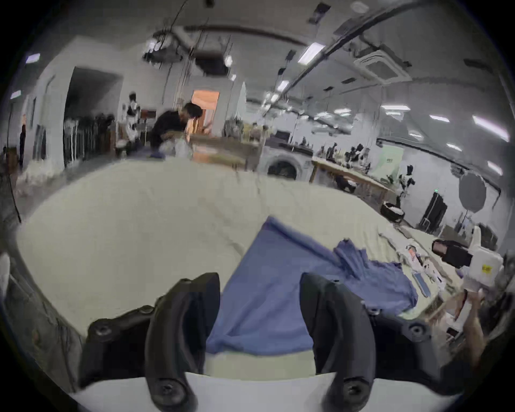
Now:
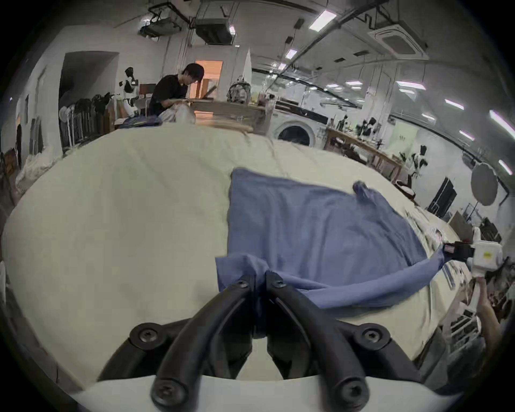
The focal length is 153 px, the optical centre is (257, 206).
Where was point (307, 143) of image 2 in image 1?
[294, 176]
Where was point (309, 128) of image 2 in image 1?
[296, 162]
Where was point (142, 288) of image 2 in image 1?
[164, 289]
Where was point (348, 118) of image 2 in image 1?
[337, 145]
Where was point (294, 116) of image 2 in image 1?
[282, 151]
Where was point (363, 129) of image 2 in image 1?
[352, 156]
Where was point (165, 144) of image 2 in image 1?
[170, 182]
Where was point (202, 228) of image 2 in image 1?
[203, 252]
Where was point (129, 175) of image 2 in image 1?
[145, 209]
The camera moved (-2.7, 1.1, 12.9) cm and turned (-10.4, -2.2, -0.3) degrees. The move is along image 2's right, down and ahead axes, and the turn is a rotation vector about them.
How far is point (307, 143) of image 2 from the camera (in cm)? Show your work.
In image 1: (294, 176)
Lens distortion: too large to triangulate
Depth ≈ 150.8 cm
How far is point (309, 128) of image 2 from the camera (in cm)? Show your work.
In image 1: (296, 162)
Lens distortion: too large to triangulate
Depth ≈ 138.2 cm
